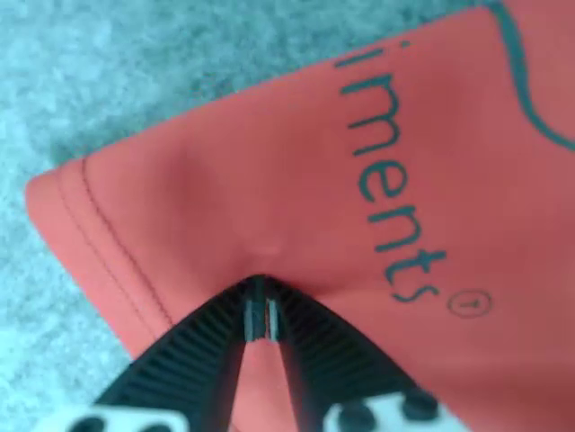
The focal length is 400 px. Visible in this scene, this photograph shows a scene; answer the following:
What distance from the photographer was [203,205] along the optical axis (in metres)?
0.107

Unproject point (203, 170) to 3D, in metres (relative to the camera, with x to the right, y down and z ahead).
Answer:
(-0.021, -0.012, 0.103)

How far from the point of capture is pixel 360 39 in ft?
0.318

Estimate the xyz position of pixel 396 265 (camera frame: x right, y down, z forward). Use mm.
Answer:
(30, 13, 111)

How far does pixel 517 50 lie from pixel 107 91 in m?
0.098

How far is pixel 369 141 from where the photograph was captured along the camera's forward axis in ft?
0.329

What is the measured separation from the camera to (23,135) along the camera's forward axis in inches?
4.13

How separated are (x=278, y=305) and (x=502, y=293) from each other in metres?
0.063

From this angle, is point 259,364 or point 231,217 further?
point 259,364

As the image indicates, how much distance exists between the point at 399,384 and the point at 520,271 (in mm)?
54

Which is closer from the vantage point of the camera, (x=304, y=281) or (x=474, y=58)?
(x=474, y=58)

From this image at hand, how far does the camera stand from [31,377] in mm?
131

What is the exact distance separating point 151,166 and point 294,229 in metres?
0.040

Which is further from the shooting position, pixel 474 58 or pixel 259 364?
pixel 259 364

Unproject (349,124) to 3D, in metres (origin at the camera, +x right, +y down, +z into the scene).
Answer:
(0.015, -0.022, 0.099)

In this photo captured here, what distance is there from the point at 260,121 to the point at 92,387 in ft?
0.335

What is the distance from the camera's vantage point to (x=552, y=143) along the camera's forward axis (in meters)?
0.100

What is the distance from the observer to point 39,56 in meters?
0.098

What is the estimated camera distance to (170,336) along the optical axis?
0.099 metres

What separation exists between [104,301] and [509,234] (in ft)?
0.376

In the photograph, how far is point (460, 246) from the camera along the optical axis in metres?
0.109
